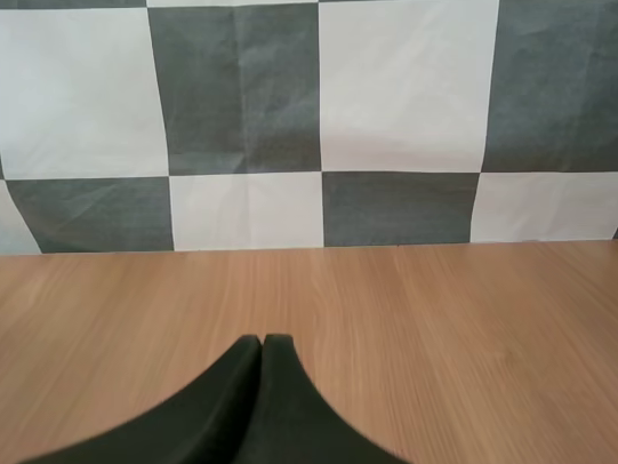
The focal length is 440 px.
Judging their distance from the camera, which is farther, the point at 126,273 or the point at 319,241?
the point at 319,241

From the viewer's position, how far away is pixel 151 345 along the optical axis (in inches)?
13.37

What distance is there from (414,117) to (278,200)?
0.519 feet

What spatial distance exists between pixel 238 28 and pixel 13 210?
29.5 centimetres

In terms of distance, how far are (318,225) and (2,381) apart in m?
0.296

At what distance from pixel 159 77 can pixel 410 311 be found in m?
0.318

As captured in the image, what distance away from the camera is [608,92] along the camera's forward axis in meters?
0.392

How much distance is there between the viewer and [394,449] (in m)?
0.257

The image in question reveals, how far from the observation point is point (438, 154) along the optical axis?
0.432m

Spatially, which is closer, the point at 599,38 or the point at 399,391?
the point at 399,391

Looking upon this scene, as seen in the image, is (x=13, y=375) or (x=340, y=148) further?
(x=340, y=148)

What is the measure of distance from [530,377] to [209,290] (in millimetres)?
267

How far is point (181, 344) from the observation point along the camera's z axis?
340mm

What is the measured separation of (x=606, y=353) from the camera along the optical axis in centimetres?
32.3

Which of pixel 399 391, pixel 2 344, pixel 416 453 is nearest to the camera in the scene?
pixel 416 453

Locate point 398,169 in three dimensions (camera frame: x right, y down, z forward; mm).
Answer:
(89, -62, 442)

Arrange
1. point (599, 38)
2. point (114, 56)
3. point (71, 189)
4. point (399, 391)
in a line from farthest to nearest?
point (71, 189) → point (114, 56) → point (599, 38) → point (399, 391)

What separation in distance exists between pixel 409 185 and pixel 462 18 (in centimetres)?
15.8

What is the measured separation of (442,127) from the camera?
42.1 centimetres

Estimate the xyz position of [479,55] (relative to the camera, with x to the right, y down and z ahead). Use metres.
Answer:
(0.154, -0.159, 0.395)

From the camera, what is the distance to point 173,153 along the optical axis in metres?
0.448

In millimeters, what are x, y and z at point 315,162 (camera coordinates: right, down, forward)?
(7, -70, 448)

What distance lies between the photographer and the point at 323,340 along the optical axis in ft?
1.123
